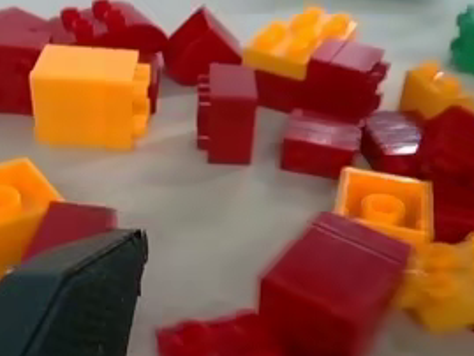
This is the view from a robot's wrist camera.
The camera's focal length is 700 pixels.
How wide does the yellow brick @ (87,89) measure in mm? 43
